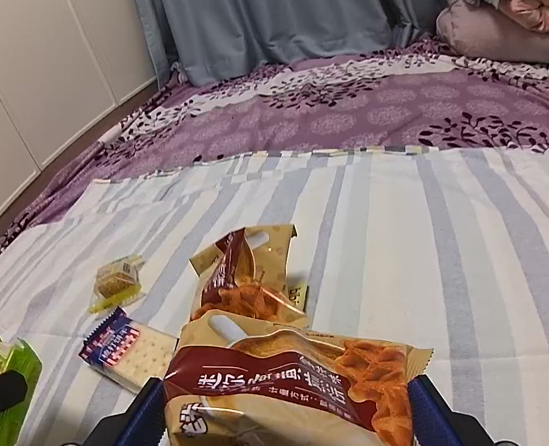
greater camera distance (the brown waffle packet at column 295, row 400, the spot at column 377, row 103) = the spot at column 377, row 103
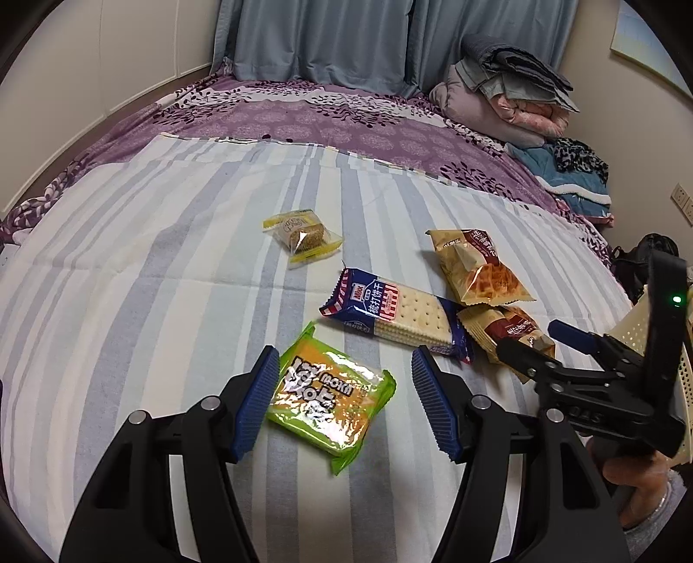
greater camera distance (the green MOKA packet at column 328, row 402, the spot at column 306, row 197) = the spot at column 306, row 197
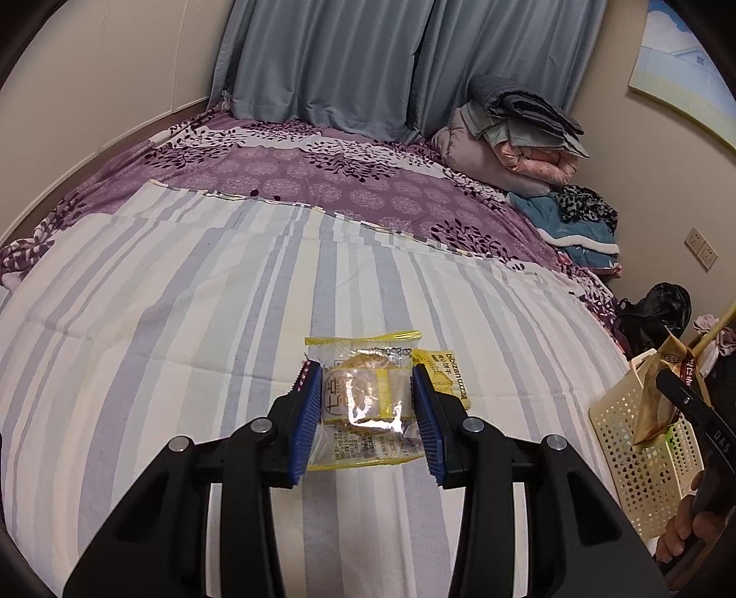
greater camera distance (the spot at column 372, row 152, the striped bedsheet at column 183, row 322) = the spot at column 372, row 152
